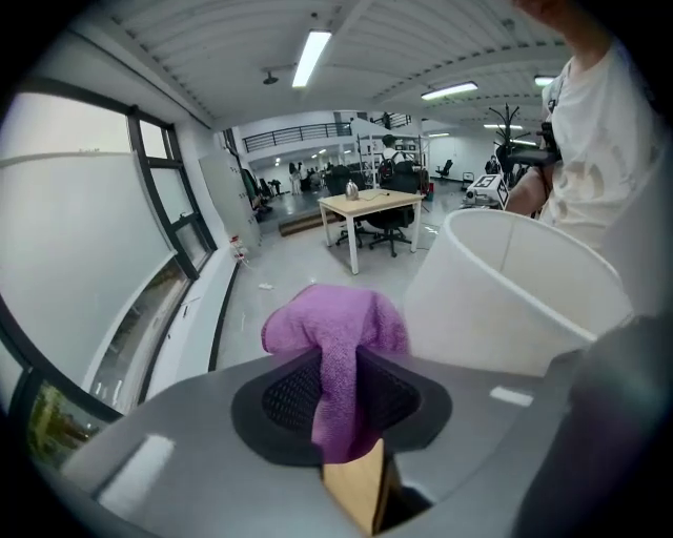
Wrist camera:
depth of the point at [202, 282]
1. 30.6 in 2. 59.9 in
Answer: 2. 59.9 in
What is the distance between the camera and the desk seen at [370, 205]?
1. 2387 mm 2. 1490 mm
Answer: 2. 1490 mm
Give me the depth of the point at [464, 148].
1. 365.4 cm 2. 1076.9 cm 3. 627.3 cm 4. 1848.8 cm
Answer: 1. 365.4 cm
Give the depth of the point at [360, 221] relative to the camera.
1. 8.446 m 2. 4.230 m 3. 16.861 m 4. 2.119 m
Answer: 4. 2.119 m
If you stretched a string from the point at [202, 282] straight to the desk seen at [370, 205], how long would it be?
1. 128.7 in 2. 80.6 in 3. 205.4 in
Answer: 2. 80.6 in
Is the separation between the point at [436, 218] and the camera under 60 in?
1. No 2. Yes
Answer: 1. No
